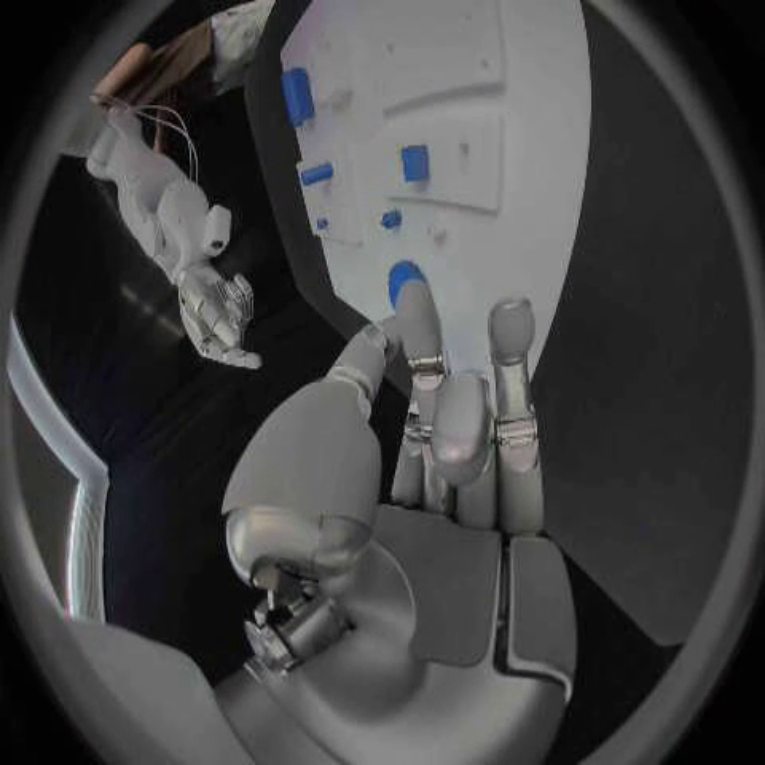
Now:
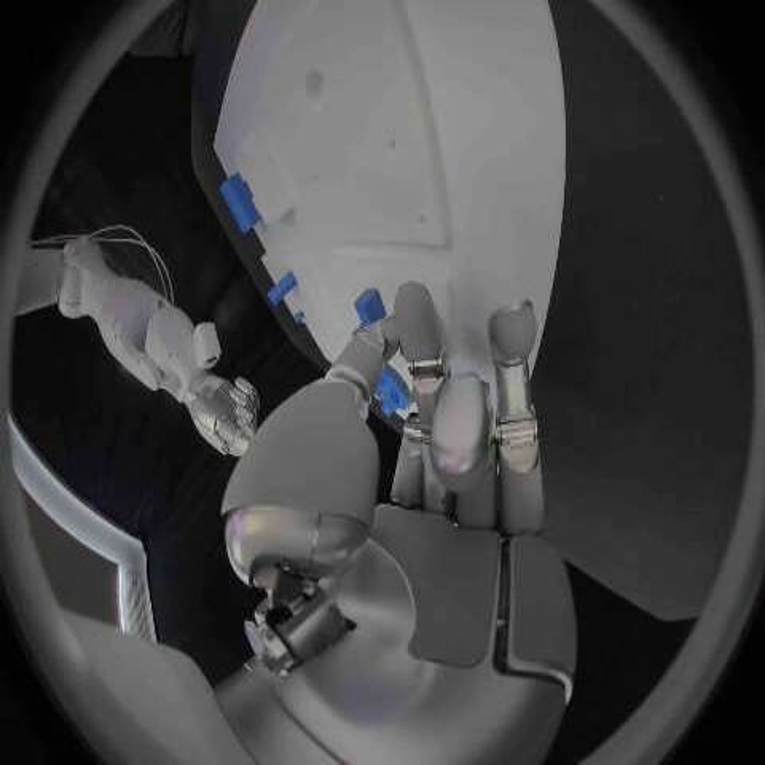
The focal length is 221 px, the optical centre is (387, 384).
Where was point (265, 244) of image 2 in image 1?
[303, 151]
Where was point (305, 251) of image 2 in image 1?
[351, 137]
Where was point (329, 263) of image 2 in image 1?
[375, 144]
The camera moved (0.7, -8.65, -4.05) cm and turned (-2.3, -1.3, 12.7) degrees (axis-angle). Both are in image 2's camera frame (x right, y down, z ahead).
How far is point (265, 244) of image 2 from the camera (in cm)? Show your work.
Match in image 1: (303, 151)
Lens distortion: too large to triangulate
Depth by eye ≈ 26.0 cm
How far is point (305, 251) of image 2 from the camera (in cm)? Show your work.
Match in image 1: (351, 137)
Lens distortion: too large to triangulate
Depth by eye ≈ 20.3 cm
